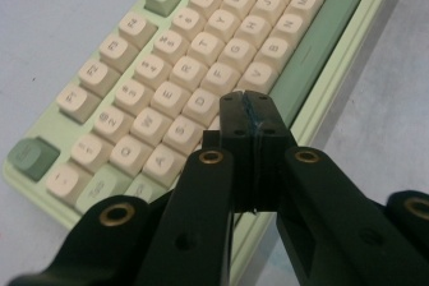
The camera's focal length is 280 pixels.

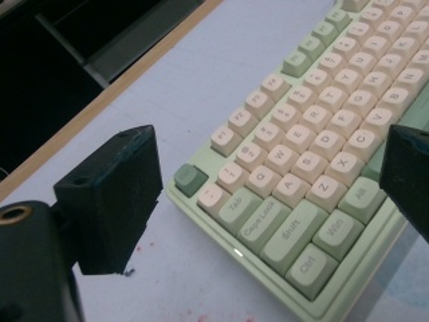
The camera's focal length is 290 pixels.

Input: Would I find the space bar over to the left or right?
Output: Right.
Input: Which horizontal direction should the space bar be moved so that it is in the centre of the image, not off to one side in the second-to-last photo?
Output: Left.
